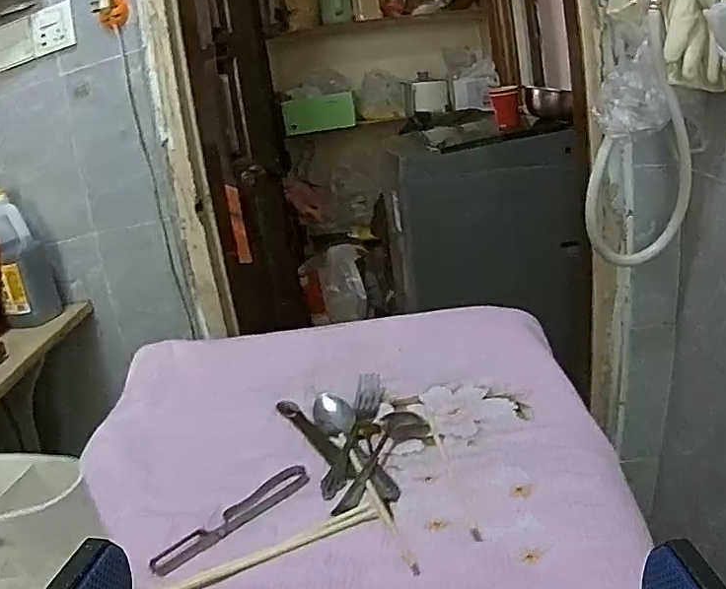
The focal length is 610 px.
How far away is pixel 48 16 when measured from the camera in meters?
0.863

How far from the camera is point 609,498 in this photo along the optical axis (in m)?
0.394

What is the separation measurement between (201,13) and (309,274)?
2.878 feet

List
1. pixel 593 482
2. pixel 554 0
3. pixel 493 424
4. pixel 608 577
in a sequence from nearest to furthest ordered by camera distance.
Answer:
pixel 608 577 → pixel 593 482 → pixel 493 424 → pixel 554 0

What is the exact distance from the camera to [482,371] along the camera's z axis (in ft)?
1.971

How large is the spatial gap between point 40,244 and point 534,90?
1116 mm

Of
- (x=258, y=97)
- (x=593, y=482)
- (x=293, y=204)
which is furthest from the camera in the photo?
(x=293, y=204)

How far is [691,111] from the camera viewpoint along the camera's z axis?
0.764 meters

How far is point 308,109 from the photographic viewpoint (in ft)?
6.579

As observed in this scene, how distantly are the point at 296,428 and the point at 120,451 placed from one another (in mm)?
179

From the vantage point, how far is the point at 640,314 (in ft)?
3.265

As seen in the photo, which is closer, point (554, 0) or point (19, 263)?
point (19, 263)

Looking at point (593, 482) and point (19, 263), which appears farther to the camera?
point (19, 263)

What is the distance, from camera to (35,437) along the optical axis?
1.010 m

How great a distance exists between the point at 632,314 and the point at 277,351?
645 millimetres

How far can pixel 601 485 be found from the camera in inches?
16.11

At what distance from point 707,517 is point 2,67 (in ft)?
4.781

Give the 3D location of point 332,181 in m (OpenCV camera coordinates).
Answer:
(-0.110, -0.412, 2.189)

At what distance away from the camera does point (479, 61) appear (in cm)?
200.2

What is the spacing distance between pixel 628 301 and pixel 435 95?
1.289m

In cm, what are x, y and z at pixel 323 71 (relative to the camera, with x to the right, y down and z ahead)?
(-14.9, -82.7, 213.6)

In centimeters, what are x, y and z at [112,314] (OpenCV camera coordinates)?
(-45.8, 2.8, 104.9)

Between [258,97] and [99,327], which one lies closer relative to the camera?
[99,327]
